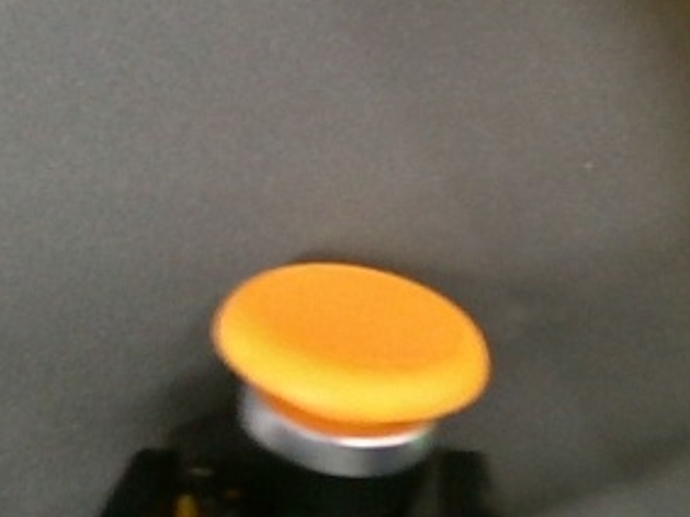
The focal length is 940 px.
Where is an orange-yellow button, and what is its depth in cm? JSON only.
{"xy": [358, 350], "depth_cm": 13.0}
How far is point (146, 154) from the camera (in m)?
0.147
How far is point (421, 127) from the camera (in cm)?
15.0
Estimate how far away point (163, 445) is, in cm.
16.1
